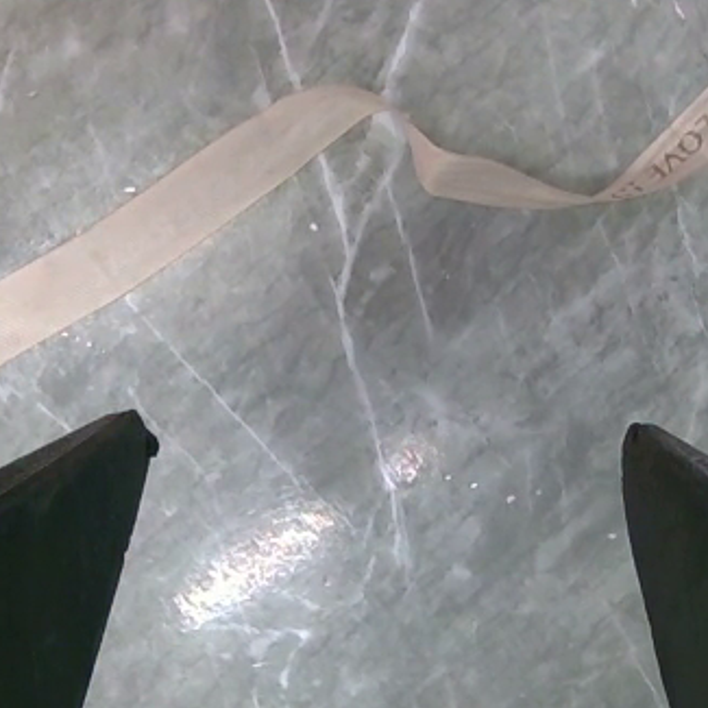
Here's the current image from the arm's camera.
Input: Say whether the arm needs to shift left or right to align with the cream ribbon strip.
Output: left
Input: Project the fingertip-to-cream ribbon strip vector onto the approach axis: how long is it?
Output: 133 mm
